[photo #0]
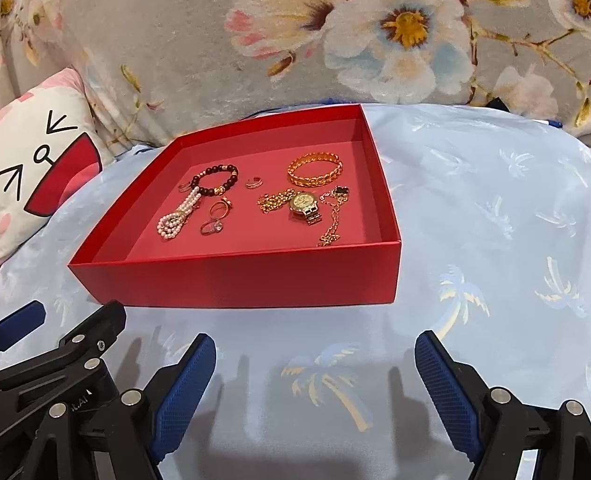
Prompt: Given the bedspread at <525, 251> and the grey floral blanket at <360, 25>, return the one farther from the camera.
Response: grey floral blanket

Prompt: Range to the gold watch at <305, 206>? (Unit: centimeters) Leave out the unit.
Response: 23.1

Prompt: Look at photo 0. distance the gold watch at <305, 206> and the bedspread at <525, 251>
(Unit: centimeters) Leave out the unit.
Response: 18.0

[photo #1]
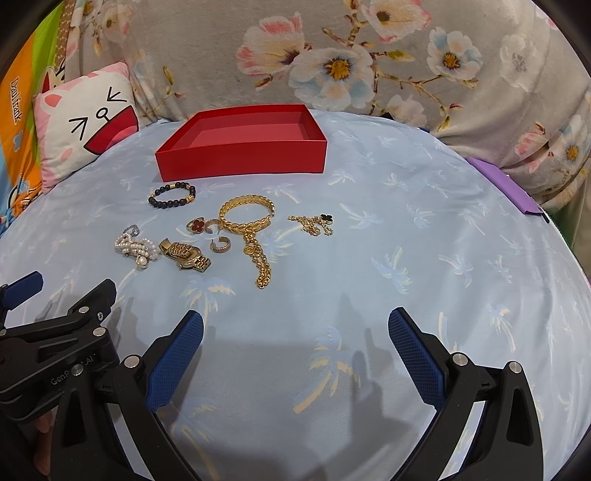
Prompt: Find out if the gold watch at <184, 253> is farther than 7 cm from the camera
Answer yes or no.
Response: Yes

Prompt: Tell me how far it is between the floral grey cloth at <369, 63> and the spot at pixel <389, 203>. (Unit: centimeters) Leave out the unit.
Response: 43.6

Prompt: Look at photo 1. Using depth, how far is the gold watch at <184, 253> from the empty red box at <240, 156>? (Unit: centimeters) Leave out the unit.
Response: 16.3

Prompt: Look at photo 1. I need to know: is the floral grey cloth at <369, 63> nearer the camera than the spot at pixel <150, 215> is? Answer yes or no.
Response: No

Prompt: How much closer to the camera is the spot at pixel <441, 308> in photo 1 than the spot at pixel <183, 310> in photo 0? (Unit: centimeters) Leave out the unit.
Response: 3.1

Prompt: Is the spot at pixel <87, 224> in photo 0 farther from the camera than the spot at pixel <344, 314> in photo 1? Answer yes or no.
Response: Yes

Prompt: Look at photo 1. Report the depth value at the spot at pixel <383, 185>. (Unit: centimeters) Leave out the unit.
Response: 30.1

